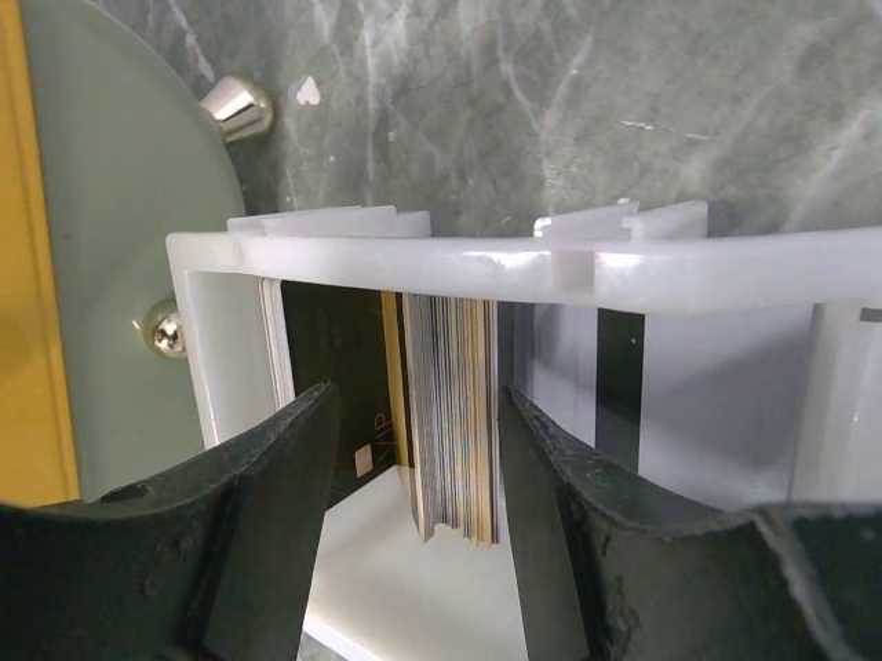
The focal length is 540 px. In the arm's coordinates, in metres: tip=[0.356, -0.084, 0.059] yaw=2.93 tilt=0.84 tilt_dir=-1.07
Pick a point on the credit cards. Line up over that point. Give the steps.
Credit cards: pixel (448, 415)
Spot straight below the gripper: (463, 392)
Offset right in the picture ≈ -0.006 m
Offset up in the picture ≈ -0.010 m
Picture right, in the arm's axes = (cos(yaw), sin(yaw)) = (cos(2.93), sin(2.93)) = (-0.978, 0.210)
Picture up, in the arm's axes = (-sin(yaw), cos(yaw)) = (-0.210, -0.978)
Move = offset right × picture right + offset up × picture up = -0.006 × (-0.978, 0.210) + (-0.010) × (-0.210, -0.978) = (0.008, 0.009) m
Goal = tip + move = (0.356, -0.084) + (0.008, 0.009) = (0.364, -0.075) m
Length of the move = √(0.008² + 0.009²) = 0.012 m
Already lined up (within 0.02 m)? 0.012 < 0.02, so yes
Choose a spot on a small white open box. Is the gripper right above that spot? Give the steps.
Small white open box: pixel (551, 263)
Spot straight below the gripper: (463, 392)
Offset right in the picture ≈ 0.044 m
Offset up in the picture ≈ 0.045 m
Picture right, in the arm's axes = (cos(yaw), sin(yaw)) = (cos(2.93), sin(2.93)) = (-0.978, 0.210)
Picture up, in the arm's axes = (-sin(yaw), cos(yaw)) = (-0.210, -0.978)
Move = offset right × picture right + offset up × picture up = 0.044 × (-0.978, 0.210) + 0.045 × (-0.210, -0.978) = (-0.052, -0.035) m
Goal = tip + move = (0.356, -0.084) + (-0.052, -0.035) = (0.304, -0.119) m
Length of the move = √((-0.052)² + (-0.035)²) = 0.063 m
Lined up (within 0.02 m)? 0.063 ≥ 0.02, so no
